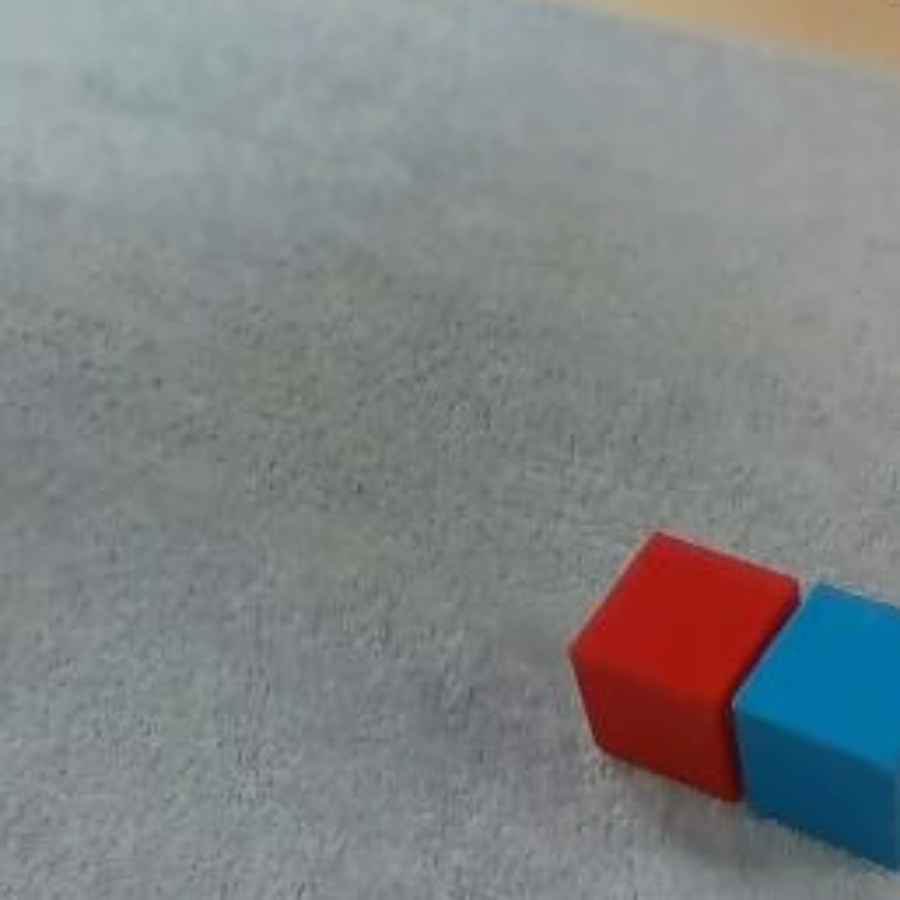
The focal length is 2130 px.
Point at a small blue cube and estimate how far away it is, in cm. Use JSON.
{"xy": [852, 716], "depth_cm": 46.1}
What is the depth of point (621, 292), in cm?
61.5
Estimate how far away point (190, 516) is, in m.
0.59
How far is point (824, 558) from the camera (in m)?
0.54
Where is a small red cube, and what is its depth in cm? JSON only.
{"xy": [688, 614], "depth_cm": 48.6}
